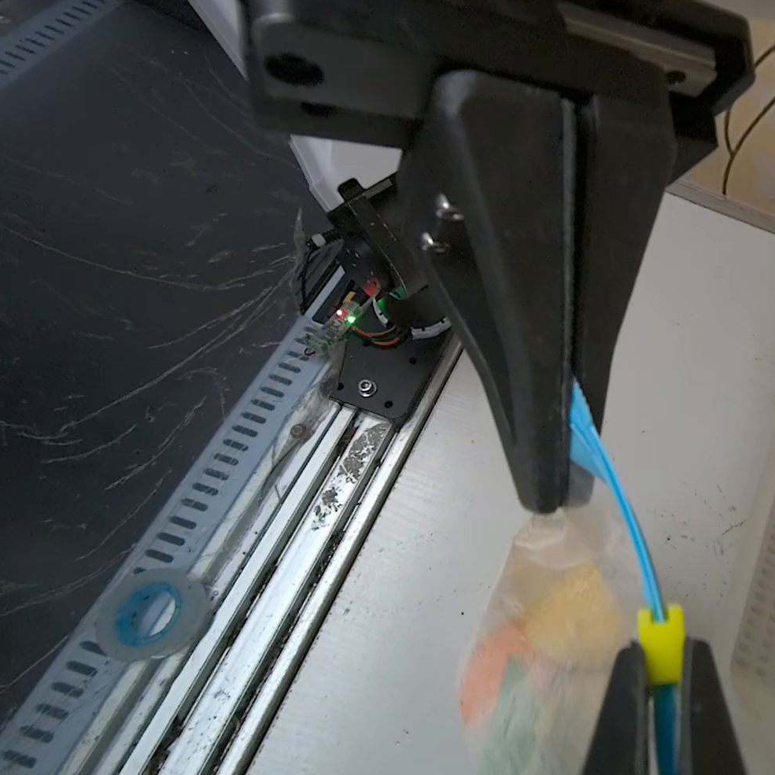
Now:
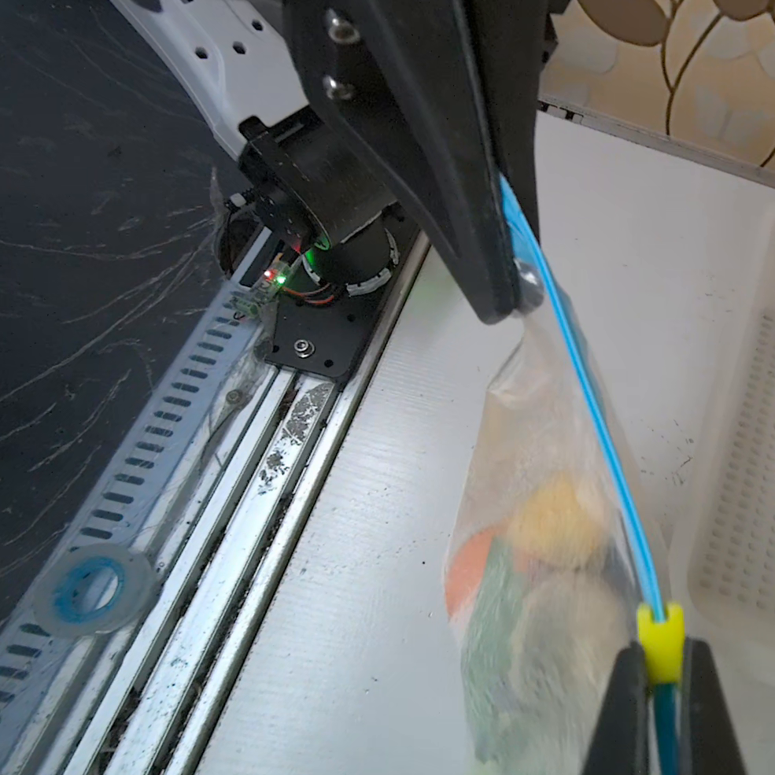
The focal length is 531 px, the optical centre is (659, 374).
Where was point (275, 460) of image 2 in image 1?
[330, 496]
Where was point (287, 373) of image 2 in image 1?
[348, 410]
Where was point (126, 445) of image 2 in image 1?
[194, 471]
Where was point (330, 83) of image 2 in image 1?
moved
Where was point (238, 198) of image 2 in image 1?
[318, 238]
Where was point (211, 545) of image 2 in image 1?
[262, 577]
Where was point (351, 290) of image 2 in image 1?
[415, 334]
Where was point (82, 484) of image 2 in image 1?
[151, 506]
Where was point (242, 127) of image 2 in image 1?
[341, 188]
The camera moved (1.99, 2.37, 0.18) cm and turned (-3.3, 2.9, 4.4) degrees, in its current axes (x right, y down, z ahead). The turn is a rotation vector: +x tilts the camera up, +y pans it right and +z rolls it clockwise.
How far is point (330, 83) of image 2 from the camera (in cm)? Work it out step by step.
In image 1: it moved, so can't triangulate
Depth by eye ≈ 12.4 cm
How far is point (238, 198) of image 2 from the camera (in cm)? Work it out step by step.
In image 1: (318, 238)
Lens distortion: small, but non-square pixels can throw off triangulation
Depth by eye ≈ 44.1 cm
